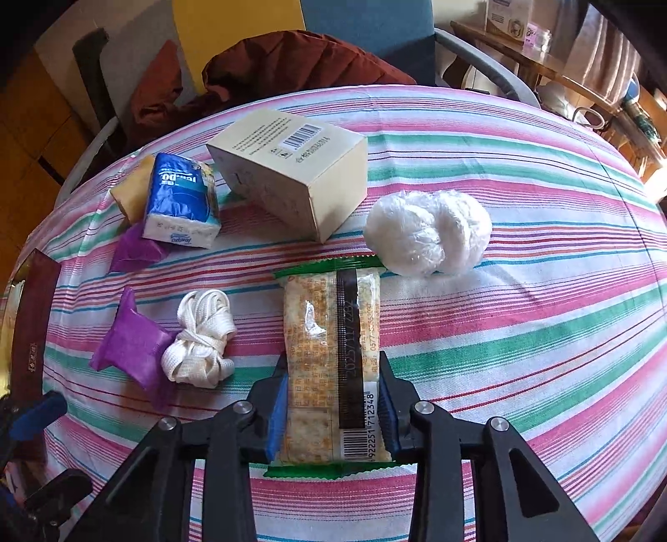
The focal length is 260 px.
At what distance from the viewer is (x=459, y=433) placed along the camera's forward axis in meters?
0.066

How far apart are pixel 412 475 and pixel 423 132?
0.819ft

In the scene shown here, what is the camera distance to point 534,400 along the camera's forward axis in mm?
100

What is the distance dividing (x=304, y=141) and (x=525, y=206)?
16.5cm

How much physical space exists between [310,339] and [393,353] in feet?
0.150

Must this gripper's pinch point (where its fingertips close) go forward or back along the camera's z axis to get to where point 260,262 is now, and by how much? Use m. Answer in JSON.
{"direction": "forward", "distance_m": 0.024}

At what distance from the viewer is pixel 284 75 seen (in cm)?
30.6

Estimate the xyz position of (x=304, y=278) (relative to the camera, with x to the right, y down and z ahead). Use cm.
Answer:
(-1.3, -0.5, 11.8)

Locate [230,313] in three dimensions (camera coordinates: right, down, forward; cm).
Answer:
(-5.4, 1.2, 12.9)

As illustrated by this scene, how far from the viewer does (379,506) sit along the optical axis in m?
0.092

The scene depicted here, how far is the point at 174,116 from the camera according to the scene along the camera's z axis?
0.392m

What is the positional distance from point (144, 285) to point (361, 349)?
16.6 centimetres

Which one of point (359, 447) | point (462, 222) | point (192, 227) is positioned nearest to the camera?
point (359, 447)

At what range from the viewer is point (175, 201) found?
13.0cm

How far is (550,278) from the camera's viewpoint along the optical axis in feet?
0.410

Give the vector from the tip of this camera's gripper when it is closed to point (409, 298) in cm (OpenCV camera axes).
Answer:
(4.1, -3.2, 0.5)

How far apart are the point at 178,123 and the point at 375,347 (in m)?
0.615

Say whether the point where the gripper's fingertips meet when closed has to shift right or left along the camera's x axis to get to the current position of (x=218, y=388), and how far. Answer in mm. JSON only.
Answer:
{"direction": "left", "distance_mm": 64}

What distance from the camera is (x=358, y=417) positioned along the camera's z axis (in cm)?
9.2

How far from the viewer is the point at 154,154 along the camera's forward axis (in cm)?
23.4

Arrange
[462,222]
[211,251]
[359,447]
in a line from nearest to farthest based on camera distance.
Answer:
[359,447], [462,222], [211,251]

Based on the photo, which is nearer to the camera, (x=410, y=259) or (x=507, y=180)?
(x=410, y=259)

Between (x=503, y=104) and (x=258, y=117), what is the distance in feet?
0.992

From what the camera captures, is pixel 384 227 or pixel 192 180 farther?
pixel 192 180

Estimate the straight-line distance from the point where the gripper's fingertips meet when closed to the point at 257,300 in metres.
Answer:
0.055

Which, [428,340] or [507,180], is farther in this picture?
[507,180]

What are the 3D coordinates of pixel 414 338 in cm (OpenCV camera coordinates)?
(4.3, 2.5, 12.5)
